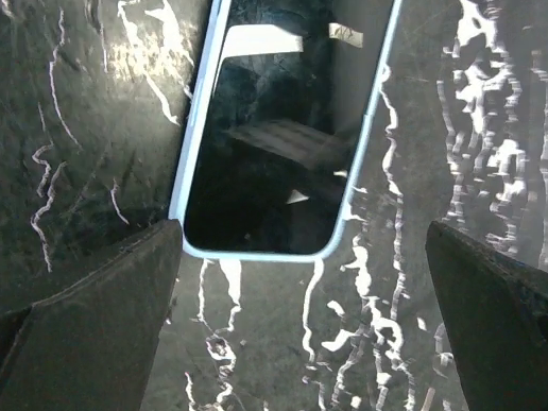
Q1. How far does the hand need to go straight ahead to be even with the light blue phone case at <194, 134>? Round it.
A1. Around 1 inch to go.

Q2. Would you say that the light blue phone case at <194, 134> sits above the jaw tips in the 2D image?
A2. Yes.

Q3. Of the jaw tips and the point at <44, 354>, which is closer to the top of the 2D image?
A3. The jaw tips are closer to the top edge than the point at <44, 354>.

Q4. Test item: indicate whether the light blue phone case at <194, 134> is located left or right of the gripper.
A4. Easy: left.

